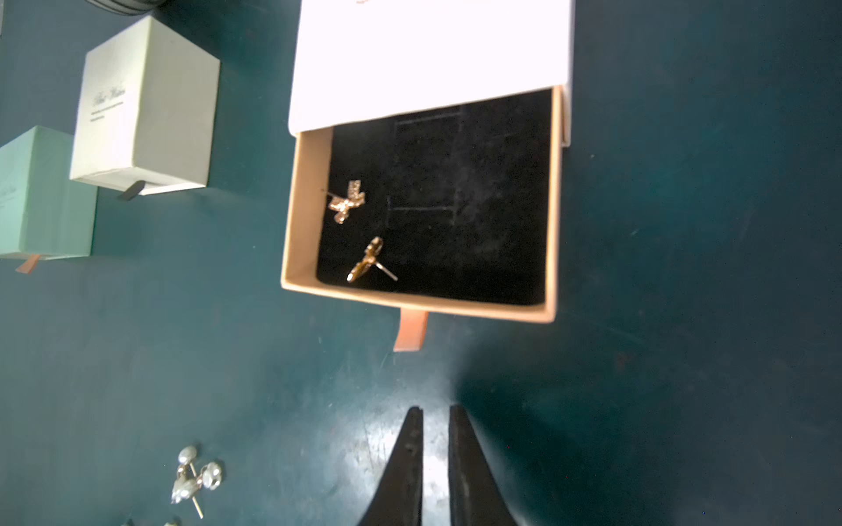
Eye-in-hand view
the drawer at (292,237) fingertip range - 0.080 m
forward gap from fingertips along the gripper's pointing direction to the white sleeve at (433,59) - 0.040 m
wrist image vertical delta from the gripper's centerline to the white sleeve at (433,59) - 0.098 m up
gripper lateral delta to the white sleeve at (433,59) - 0.002 m left
